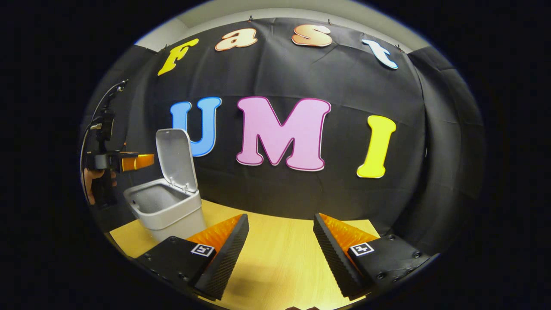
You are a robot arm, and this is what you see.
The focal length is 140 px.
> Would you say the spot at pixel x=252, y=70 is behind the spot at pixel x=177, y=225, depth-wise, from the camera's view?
Yes.
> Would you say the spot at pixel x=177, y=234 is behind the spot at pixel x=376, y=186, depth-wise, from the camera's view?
No.
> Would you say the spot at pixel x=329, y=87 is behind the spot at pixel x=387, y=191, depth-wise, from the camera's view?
No.
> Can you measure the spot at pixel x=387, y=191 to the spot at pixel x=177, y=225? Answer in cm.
Approx. 86.4 centimeters.
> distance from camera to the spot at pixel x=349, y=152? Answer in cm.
Approx. 48.9 centimeters.
